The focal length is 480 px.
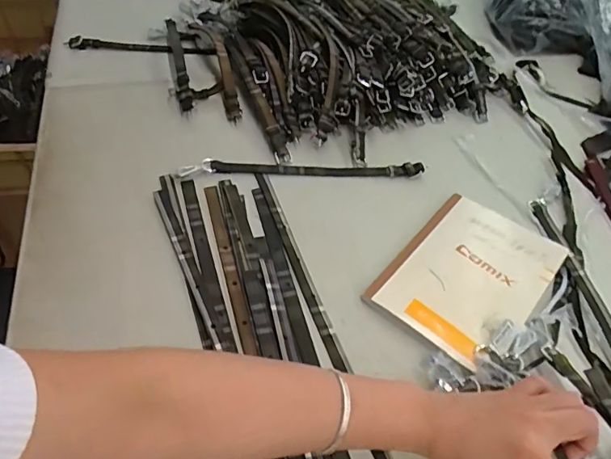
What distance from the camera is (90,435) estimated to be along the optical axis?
0.837 ft

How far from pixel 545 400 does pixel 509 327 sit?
12.4 cm

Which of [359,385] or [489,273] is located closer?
[359,385]

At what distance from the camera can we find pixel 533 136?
711 mm

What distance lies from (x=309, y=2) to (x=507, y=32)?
0.373 m

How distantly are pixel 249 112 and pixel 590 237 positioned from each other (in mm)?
473

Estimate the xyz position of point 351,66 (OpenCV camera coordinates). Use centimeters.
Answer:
(6.7, -23.6, 70.2)

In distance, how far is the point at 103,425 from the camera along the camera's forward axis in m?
0.259

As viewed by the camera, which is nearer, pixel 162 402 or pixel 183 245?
pixel 162 402

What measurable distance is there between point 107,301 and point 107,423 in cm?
31.5

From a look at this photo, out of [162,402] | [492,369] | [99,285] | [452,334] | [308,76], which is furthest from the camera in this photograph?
[308,76]

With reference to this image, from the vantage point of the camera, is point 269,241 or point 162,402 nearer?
point 162,402

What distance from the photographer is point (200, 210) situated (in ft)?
1.896

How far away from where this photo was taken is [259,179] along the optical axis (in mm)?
620

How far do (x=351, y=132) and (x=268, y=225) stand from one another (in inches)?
8.08

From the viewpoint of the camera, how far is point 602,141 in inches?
28.03

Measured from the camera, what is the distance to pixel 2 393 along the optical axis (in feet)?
0.672

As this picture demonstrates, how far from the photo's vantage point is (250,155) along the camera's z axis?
636 mm

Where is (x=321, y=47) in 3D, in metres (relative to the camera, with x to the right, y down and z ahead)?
(0.023, -0.271, 0.720)

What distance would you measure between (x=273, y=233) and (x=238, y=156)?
13.5 centimetres

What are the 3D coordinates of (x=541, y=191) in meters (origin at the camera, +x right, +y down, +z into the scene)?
(0.313, -0.051, 0.641)

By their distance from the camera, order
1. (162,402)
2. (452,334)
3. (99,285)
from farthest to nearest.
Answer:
(99,285), (452,334), (162,402)

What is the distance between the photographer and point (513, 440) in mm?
341
